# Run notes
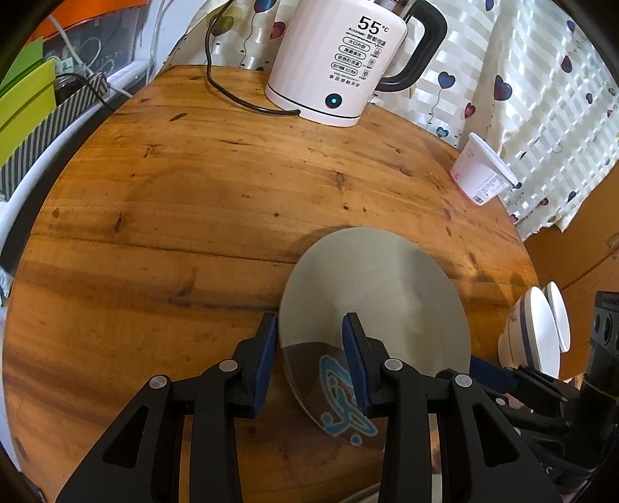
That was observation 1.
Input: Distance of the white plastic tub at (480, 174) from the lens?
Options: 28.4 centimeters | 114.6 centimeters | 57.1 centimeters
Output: 28.4 centimeters
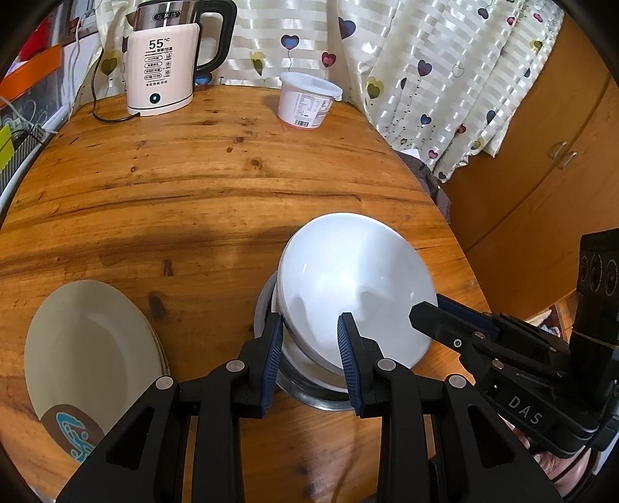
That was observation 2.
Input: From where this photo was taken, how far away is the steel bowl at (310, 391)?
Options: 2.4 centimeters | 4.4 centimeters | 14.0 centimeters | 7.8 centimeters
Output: 14.0 centimeters
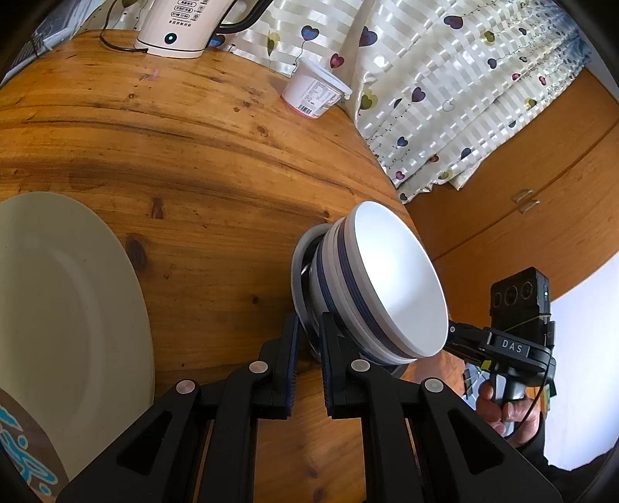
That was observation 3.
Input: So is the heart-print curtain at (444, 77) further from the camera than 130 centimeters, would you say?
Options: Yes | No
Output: No
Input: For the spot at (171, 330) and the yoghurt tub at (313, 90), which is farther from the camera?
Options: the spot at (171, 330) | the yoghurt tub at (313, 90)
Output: the yoghurt tub at (313, 90)
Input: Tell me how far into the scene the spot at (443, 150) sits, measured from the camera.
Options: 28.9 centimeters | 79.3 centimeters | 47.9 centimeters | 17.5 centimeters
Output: 79.3 centimeters
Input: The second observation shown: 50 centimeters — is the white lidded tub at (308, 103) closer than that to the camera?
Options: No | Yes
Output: Yes
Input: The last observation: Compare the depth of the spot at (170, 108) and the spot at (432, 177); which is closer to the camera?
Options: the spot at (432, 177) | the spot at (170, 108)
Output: the spot at (170, 108)
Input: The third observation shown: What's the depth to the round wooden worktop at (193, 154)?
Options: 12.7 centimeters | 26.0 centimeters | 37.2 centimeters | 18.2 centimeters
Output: 18.2 centimeters
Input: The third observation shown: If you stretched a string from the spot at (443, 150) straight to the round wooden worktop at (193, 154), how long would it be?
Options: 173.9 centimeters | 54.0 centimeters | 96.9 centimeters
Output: 96.9 centimeters
